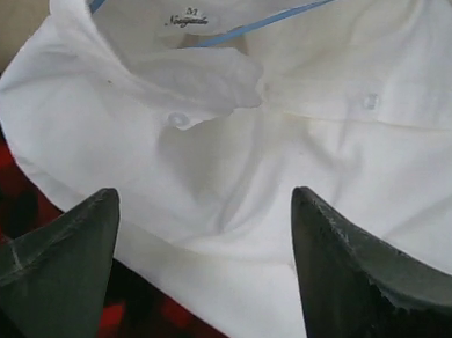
Input: Would nudging the camera rightward bring the white cloth near <366, 100> closer to the middle of the view?
Output: Yes
Input: Which way should the white cloth near <366, 100> slide to reach the nearer side edge of the photo, right or left?
Output: Right
